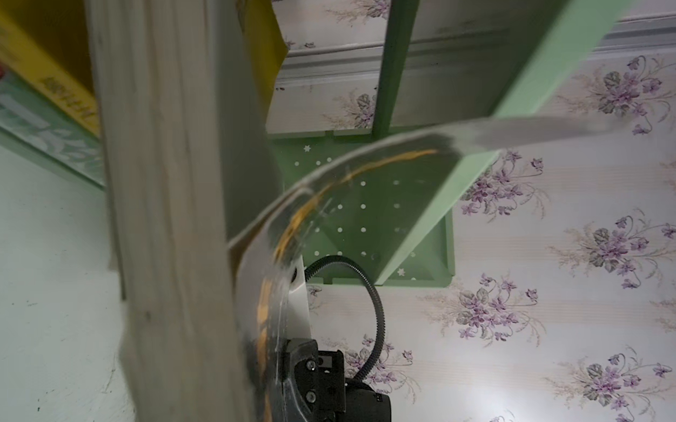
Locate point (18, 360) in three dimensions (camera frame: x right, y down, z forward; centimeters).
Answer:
(-22.9, 10.0, 21.3)

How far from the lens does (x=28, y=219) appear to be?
230 mm

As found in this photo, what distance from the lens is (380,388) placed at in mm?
715

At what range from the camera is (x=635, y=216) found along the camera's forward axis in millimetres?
716

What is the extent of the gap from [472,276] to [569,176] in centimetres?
21.6

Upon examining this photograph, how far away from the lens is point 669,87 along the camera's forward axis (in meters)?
0.710

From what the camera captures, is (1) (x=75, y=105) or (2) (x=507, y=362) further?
(2) (x=507, y=362)

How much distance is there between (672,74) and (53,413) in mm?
932

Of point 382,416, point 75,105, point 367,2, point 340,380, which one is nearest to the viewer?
point 75,105

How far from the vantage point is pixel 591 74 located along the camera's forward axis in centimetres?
71.0

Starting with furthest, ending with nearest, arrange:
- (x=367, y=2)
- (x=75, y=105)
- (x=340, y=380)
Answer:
1. (x=367, y=2)
2. (x=340, y=380)
3. (x=75, y=105)

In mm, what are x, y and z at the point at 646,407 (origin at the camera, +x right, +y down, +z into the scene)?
(503, 314, 715)

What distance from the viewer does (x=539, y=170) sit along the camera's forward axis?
71.4 centimetres

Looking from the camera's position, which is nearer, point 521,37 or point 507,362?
point 521,37

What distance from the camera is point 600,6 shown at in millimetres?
74

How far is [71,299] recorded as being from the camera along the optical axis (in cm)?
26.9

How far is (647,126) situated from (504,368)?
431 millimetres

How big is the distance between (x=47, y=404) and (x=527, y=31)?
35.4cm

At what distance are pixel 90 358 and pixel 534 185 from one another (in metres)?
0.714

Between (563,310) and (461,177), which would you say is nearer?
(461,177)

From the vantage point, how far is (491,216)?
715 mm

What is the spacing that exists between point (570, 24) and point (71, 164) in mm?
139

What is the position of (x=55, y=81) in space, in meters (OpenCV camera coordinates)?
(-0.066, -0.029, 0.076)
